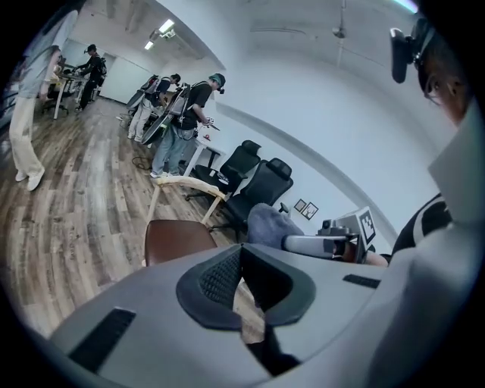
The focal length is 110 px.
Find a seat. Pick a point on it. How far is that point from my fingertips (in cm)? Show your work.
Where the fingertips would meet: at (249, 244), depth: about 11.0 cm
Seat: at (271, 179), depth: about 145.1 cm
Ahead = object depth - fingertip depth = 145.1 - 11.0 = 134.1 cm
Right of the fingertips: about 38.5 cm
Down from the fingertips: about -20.8 cm
Distance = sqrt(ahead^2 + right^2 + down^2) = sqrt(134.1^2 + 38.5^2 + (-20.8)^2) = 141.1 cm
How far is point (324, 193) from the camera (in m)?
1.311
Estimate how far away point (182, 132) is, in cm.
121.8
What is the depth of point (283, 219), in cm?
17.4
